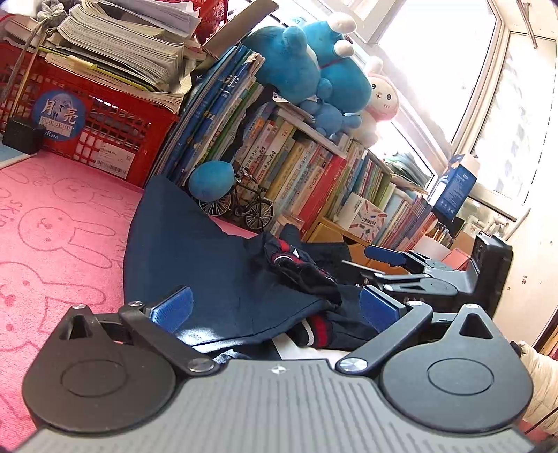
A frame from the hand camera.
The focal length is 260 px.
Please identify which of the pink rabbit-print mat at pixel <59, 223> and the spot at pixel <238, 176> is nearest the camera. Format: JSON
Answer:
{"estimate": "pink rabbit-print mat at pixel <59, 223>"}
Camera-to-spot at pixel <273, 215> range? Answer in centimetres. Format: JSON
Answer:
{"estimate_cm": 55.9}
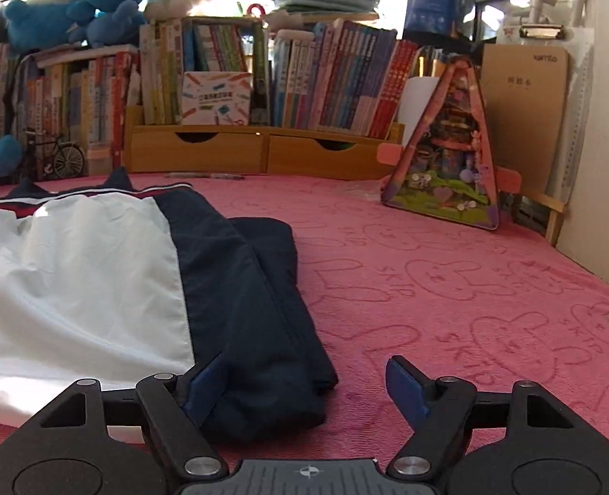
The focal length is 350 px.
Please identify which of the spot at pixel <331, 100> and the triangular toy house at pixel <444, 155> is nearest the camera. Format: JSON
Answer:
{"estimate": "triangular toy house at pixel <444, 155>"}
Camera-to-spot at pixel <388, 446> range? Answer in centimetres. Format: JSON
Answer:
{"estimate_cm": 12.3}
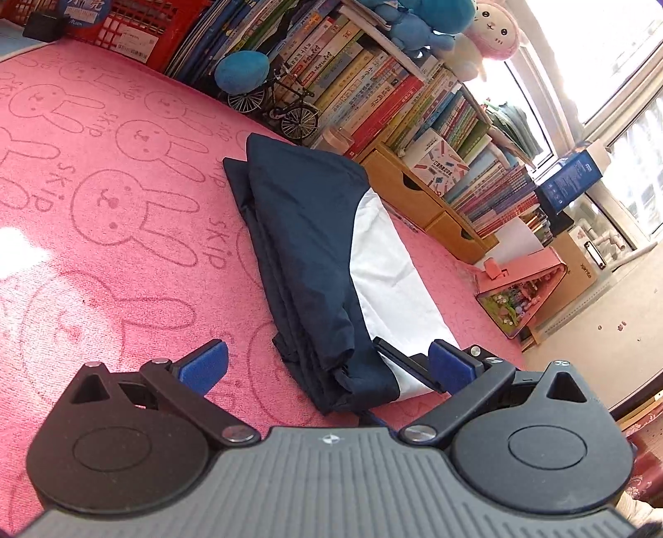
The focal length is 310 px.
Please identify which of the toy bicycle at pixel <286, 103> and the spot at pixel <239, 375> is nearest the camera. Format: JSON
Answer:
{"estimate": "spot at pixel <239, 375>"}
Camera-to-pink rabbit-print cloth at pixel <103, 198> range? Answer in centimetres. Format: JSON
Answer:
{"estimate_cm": 16.9}
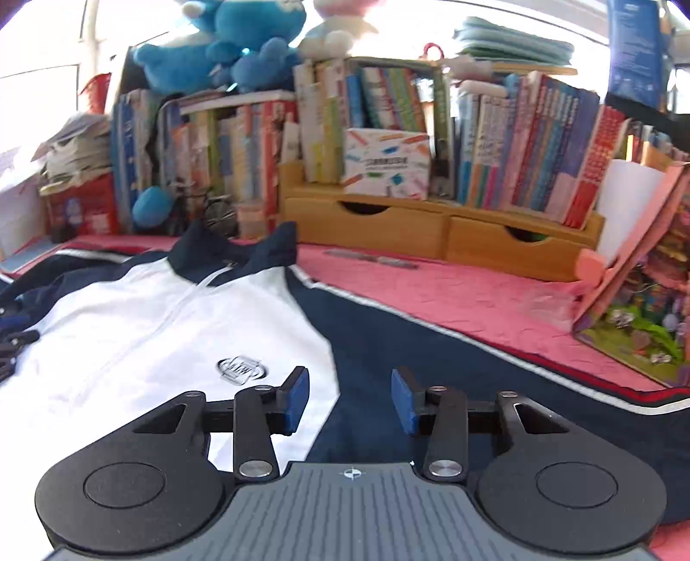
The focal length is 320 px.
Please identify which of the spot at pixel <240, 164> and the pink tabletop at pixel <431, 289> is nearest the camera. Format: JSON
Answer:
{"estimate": "pink tabletop at pixel <431, 289>"}
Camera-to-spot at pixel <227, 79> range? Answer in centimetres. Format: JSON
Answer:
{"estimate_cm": 41.3}
